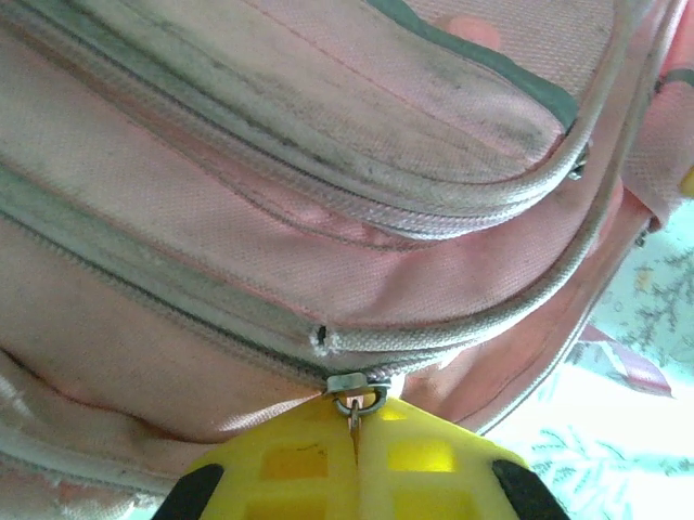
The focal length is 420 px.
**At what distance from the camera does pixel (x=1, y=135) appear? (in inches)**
about 2.8 in

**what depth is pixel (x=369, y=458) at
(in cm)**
about 6.4 cm

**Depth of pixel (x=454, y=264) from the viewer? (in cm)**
about 9.9 cm

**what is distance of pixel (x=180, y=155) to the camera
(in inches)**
about 3.1 in

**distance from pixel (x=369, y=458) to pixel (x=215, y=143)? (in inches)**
about 2.4 in

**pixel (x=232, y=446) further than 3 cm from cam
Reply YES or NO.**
YES

